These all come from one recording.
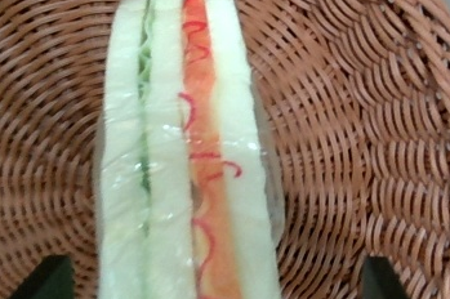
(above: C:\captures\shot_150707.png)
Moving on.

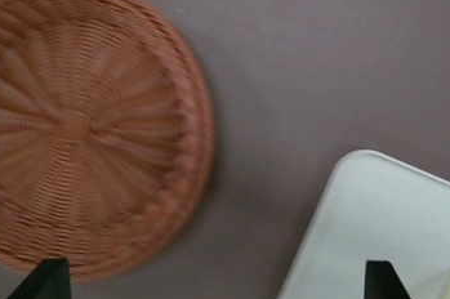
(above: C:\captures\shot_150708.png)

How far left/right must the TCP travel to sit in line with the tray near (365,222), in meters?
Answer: Right: 0.123 meters.
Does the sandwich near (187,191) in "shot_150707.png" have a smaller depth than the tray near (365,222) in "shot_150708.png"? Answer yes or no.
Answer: Yes.
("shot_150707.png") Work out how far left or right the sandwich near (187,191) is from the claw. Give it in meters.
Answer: Left: 0.008 meters.
